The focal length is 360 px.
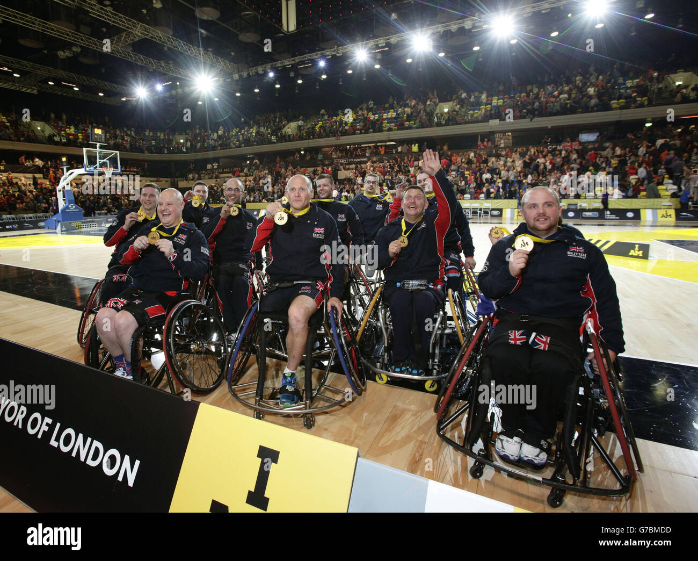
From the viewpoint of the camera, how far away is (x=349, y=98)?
22.0 meters

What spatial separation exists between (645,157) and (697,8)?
5.60m

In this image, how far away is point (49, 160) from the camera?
67.6ft

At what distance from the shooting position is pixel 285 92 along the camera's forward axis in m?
23.2

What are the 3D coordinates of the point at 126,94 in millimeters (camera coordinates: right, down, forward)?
(-13130, -11003, 21281)

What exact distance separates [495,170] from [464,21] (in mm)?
5896

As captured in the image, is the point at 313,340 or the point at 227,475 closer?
the point at 227,475

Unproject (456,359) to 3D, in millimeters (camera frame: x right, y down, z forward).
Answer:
(629, 459, 2102)

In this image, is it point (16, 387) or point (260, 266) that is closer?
point (16, 387)

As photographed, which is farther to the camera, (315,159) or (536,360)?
(315,159)

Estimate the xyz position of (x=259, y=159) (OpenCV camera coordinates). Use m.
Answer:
(-6.16, -8.30, 24.78)

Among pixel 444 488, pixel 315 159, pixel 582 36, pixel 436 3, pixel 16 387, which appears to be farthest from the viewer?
pixel 315 159

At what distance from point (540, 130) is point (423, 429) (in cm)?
1931

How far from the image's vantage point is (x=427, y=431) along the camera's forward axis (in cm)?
219

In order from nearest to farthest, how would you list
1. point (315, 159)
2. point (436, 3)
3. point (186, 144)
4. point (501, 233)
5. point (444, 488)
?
point (444, 488) < point (501, 233) < point (436, 3) < point (315, 159) < point (186, 144)

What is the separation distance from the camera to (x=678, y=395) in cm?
248

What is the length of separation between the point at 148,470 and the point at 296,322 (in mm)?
1172

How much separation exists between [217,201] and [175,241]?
20241mm

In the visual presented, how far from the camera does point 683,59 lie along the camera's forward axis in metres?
15.2

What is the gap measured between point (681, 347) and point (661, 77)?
1788 centimetres

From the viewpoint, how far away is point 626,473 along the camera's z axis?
1.80 m

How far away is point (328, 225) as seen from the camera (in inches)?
109

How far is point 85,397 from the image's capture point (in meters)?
1.52
